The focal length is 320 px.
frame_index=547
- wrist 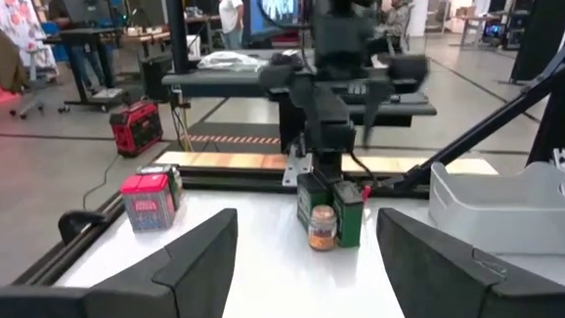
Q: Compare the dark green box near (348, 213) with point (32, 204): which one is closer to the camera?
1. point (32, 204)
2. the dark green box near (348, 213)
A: 2
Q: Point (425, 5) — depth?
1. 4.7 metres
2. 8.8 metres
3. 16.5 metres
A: 1
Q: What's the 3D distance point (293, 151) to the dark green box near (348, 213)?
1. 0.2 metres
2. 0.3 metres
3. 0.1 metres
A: 2
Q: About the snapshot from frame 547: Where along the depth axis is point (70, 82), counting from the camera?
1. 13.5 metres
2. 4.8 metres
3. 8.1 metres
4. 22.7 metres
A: 2
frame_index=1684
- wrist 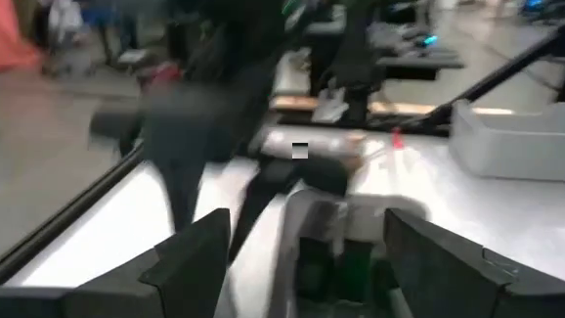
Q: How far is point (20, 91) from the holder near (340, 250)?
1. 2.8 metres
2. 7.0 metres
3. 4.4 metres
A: 3
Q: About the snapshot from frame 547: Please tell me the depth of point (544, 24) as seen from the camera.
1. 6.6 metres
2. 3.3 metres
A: 2
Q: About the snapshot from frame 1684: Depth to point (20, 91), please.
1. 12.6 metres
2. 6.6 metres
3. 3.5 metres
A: 3
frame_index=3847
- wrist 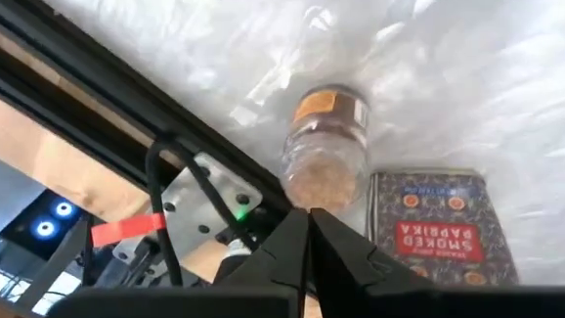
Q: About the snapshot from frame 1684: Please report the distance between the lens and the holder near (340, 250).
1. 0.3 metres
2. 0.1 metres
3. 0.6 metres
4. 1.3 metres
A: 1
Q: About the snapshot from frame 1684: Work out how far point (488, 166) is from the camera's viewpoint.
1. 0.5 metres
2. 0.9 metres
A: 1
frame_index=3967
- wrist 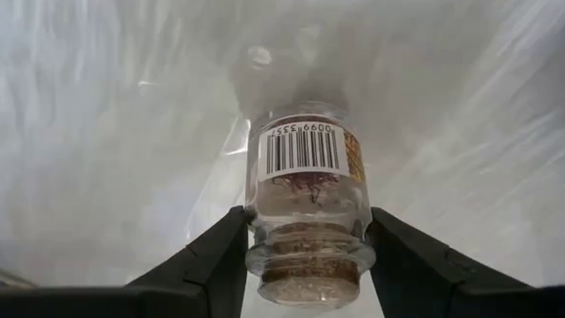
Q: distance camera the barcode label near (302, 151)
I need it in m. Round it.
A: 0.1 metres
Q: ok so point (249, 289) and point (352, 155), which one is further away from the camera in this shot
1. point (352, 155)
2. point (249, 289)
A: 2
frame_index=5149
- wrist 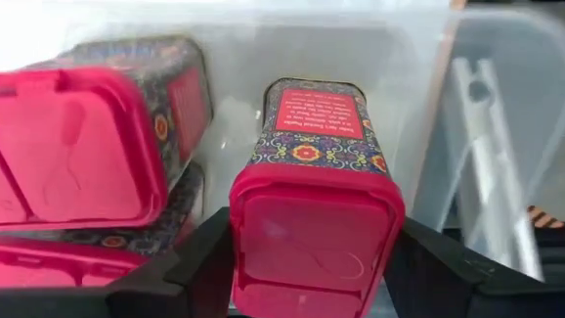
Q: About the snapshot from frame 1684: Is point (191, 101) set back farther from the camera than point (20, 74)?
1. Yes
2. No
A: 2
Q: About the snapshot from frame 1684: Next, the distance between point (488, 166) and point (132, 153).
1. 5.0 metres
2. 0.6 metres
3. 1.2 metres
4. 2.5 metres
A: 2
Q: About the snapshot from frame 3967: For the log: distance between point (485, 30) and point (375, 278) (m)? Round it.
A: 0.1 metres
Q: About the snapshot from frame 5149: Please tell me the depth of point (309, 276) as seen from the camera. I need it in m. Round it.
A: 0.1 metres
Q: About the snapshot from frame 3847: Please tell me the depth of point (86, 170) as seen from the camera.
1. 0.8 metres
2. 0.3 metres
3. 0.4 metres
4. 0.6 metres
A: 2
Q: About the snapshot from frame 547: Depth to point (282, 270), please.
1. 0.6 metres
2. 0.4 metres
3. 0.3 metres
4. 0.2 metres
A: 2
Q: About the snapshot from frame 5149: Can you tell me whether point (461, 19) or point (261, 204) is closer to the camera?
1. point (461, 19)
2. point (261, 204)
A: 2
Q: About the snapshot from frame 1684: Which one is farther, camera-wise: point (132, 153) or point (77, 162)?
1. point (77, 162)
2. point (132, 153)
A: 1
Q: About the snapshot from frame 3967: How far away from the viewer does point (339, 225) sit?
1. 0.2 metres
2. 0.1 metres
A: 2
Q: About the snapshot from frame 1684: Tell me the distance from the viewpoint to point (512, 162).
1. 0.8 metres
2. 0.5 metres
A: 2
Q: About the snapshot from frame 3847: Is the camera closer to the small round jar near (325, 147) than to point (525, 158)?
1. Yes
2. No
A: 1
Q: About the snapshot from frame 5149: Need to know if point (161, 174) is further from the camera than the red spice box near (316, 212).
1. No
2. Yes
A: 2
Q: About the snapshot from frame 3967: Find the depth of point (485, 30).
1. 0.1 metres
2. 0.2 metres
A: 1
